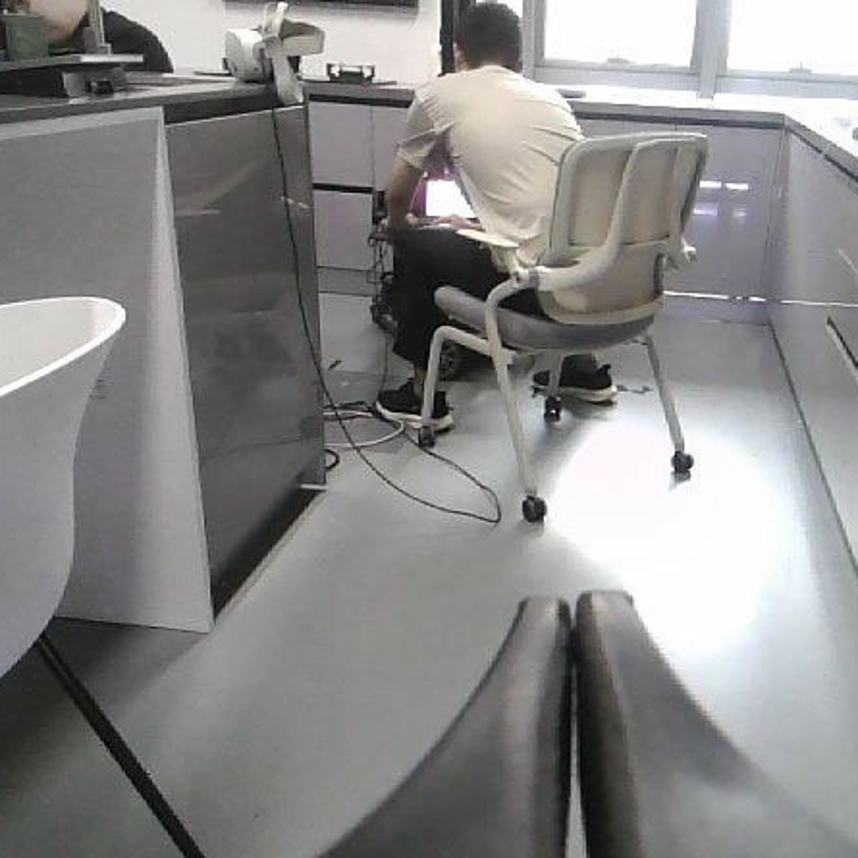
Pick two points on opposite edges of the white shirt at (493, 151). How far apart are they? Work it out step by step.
True span ≈ 33.6 cm
Endpoints: (465, 190), (544, 85)
Apparent span = √((544 - 465)² + (190 - 85)²) = 131 px
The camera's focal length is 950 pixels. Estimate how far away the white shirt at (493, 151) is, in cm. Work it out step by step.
Depth = focal length × true span / apparent span = 950 × 33.6 / 131 = 243.7 cm
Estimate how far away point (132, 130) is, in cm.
135.7
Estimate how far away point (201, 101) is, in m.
1.542
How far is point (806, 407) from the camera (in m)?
2.675
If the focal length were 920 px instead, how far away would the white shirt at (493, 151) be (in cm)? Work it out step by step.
Depth = focal length × true span / apparent span = 920 × 33.6 / 131 = 236.0 cm
